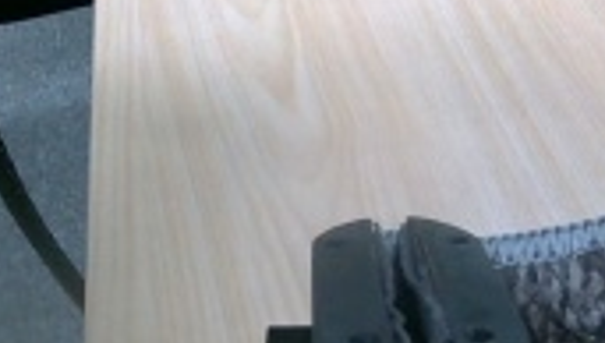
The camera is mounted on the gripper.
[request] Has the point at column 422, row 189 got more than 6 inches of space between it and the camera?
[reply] Yep.
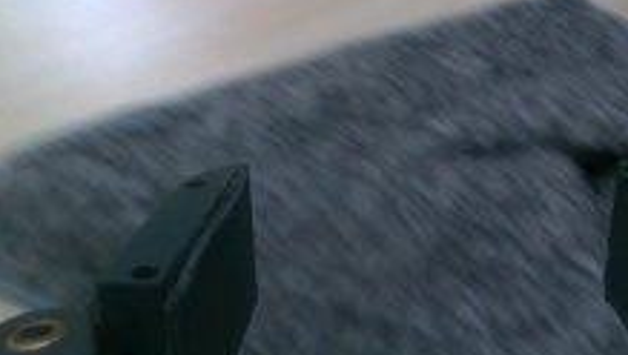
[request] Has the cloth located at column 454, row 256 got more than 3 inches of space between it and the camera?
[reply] Yep.
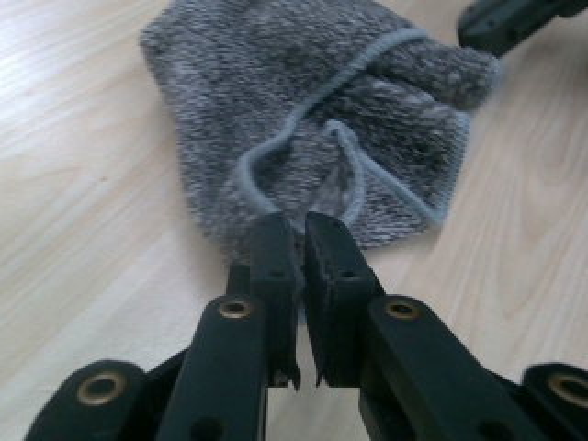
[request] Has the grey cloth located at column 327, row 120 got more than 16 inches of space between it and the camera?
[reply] Nope.
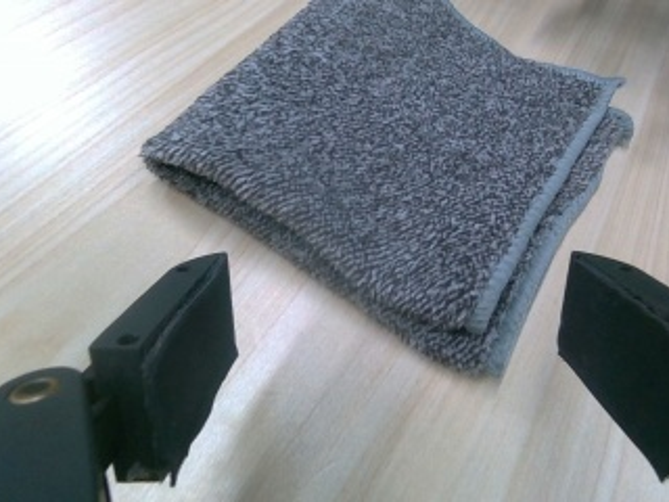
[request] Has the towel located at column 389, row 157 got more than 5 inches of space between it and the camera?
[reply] Yep.
